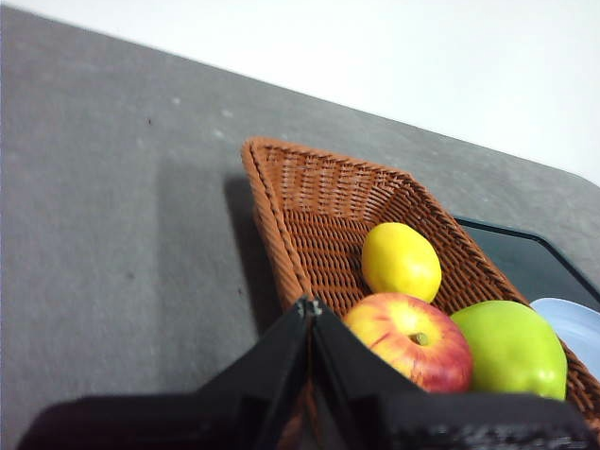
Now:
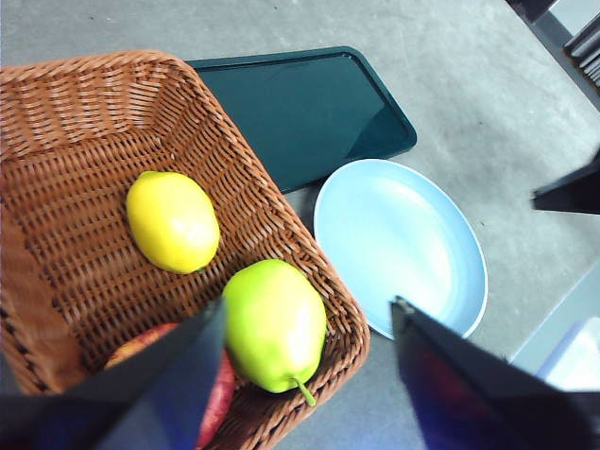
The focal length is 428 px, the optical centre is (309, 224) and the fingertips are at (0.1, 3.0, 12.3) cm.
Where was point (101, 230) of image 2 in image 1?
[334, 265]
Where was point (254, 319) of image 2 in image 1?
[494, 325]
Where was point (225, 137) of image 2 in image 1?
[446, 225]
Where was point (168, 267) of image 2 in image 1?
[394, 289]
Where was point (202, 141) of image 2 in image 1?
[421, 231]
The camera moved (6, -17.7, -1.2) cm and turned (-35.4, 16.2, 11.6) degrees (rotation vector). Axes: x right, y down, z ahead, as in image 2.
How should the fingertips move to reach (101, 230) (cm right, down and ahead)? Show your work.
Match in image 1: (334, 265)
Lens distortion: small
Corrected for the turn = (334, 265) rotated by (35.4, -16.2, -11.6) degrees = (180, -18)
Disparity in y = -18 − 230 = -248 px
Pixels from centre = -18 − 224 = -242 px
Depth = (focal length × move down − pixels from centre × move ahead) / disparity = (428 × (-17.7) − (-242) × (-1.2)) / (-248) = (-7575.6 − 290.4) / (-248) = -7866 / (-248) = 31.7 cm
Right of the camera = (x − centre x) × depth / focal length = (101 − 309) × 31.7 / 428 = -15.4 cm
Down from the camera = (y − centre y) × depth / focal length = (230 − 224) × 31.7 / 428 = 0.4 cm
From the fingertips = (right, down, depth) − fingertips = (-15.4, 0.4, 31.7) − (0.1, 3.0, 12.3) = (-15.5, -2.6, 19.4) cm
Would the fingertips close on that exact spot? no
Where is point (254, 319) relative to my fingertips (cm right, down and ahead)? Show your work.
Match in image 1: (494, 325)
Lens distortion: small
Corrected for the turn = (494, 325) rotated by (35.4, -16.2, -11.6) degrees = (357, 25)
Disparity in y = 25 − 319 = -294 px
Pixels from centre = 25 − 224 = -199 px
Depth = (focal length × move down − pixels from centre × move ahead) / disparity = (428 × (-17.7) − (-199) × (-1.2)) / (-294) = (-7575.6 − 238.8) / (-294) = -7814.4 / (-294) = 26.6 cm
Right of the camera = (x − centre x) × depth / focal length = (254 − 309) × 26.6 / 428 = -3.4 cm
Down from the camera = (y − centre y) × depth / focal length = (319 − 224) × 26.6 / 428 = 5.9 cm
From the fingertips = (right, down, depth) − fingertips = (-3.4, 5.9, 26.6) − (0.1, 3.0, 12.3) = (-3.5, 2.9, 14.3) cm
Would the fingertips close on that exact spot? no
